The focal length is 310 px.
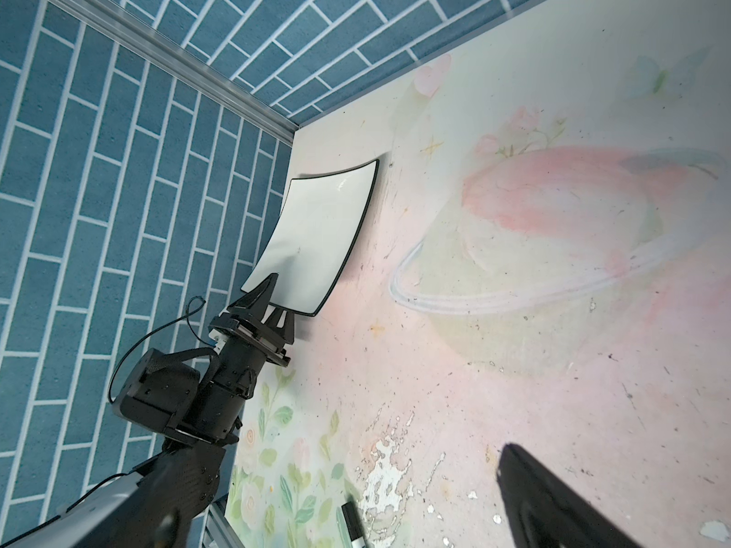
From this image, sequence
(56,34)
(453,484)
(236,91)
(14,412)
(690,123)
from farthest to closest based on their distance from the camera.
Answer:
1. (236,91)
2. (56,34)
3. (14,412)
4. (453,484)
5. (690,123)

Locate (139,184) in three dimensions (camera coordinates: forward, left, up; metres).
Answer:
(0.483, 0.370, 0.136)

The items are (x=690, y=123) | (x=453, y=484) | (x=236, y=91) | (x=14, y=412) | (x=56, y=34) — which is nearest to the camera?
(x=690, y=123)

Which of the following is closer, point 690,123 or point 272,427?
point 690,123

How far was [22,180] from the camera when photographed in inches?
15.25

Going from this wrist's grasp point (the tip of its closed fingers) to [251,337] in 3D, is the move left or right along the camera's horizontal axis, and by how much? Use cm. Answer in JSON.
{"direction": "left", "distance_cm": 12.8}

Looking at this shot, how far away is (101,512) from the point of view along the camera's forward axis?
22.9 centimetres

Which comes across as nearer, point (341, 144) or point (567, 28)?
point (567, 28)

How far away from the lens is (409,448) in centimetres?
33.0

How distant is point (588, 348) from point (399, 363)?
0.18 meters

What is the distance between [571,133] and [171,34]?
1.873 feet

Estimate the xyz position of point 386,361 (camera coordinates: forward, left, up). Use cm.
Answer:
(37.2, -2.4, -10.0)

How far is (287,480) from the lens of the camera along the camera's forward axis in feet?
1.46

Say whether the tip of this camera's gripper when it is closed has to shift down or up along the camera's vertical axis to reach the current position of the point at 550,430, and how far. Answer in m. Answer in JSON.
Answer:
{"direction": "down", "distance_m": 0.064}

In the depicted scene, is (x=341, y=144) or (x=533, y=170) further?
(x=341, y=144)

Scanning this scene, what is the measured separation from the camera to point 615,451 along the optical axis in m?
0.23

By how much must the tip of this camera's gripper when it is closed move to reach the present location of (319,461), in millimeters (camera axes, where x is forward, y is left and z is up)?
(320, 57, -187)

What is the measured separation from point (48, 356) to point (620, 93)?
2.347 feet

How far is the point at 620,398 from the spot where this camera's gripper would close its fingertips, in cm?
23.8

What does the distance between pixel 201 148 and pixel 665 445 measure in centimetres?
68.4

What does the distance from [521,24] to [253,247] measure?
20.67 inches

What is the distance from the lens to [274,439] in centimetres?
48.4

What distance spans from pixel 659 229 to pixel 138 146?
648mm

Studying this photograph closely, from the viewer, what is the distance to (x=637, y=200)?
25.1 centimetres

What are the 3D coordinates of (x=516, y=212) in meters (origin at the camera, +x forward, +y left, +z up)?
(0.308, -0.143, 0.054)

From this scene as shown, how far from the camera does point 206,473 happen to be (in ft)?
0.95

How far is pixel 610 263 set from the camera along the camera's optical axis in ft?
0.83
